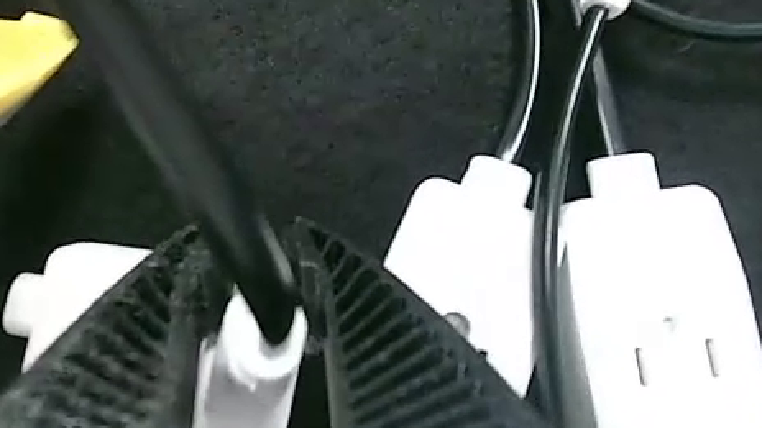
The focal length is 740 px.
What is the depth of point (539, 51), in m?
0.152
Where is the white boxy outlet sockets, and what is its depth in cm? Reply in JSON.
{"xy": [667, 327], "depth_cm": 13.5}
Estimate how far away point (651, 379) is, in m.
0.133
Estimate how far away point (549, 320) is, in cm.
13.9
